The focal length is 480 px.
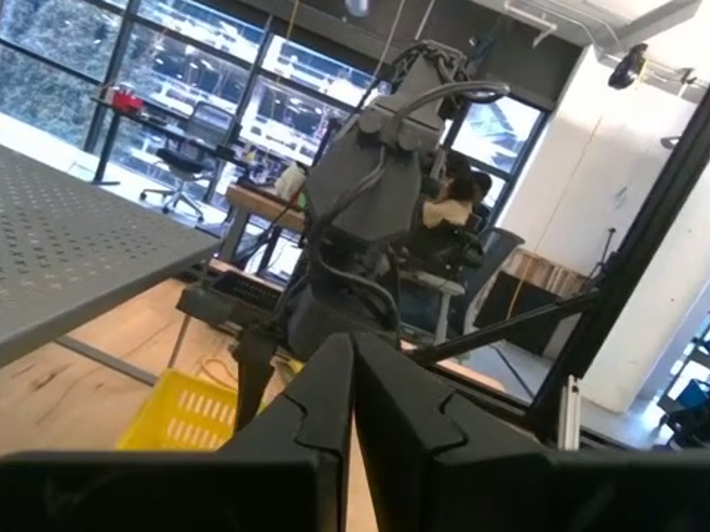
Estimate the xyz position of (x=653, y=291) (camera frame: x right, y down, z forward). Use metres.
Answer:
(2.322, 0.205, 3.944)

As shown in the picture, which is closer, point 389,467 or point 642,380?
point 389,467

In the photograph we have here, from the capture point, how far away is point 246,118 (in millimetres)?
3944

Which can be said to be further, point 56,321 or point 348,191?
point 348,191

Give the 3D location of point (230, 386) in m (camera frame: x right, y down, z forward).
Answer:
(-0.134, 0.129, 0.499)

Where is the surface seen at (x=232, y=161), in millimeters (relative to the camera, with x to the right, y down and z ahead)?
(-1023, -869, 3927)

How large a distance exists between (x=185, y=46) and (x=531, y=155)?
303.3 centimetres

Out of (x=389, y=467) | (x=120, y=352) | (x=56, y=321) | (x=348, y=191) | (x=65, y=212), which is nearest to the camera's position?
(x=389, y=467)

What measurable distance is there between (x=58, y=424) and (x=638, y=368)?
14.831 ft

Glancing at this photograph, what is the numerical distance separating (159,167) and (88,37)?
1.22 meters

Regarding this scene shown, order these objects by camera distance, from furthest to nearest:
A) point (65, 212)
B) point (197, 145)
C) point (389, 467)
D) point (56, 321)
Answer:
point (197, 145) → point (65, 212) → point (56, 321) → point (389, 467)

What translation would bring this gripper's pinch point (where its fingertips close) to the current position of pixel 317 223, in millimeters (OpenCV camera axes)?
(-23, -45, 171)

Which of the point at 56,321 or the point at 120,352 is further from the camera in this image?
the point at 120,352

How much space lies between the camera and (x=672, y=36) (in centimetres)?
373.7

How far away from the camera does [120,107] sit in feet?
12.59

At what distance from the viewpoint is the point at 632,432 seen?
3.63m

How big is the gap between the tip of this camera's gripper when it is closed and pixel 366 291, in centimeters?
20.2

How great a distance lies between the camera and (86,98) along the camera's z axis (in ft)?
12.72

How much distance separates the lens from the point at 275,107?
393.3 centimetres

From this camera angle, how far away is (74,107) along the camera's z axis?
388.7 centimetres

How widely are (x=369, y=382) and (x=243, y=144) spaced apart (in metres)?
4.13

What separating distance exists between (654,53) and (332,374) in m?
4.62

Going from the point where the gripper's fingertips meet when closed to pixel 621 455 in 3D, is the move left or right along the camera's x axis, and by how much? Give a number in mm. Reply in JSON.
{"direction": "right", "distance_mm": 20}

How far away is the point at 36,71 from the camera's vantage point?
383.1 cm

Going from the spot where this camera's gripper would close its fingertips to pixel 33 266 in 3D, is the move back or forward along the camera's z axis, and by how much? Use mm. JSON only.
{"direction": "forward", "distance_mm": 108}

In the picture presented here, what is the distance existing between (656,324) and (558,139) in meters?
1.68

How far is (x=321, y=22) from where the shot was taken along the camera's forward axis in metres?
3.83
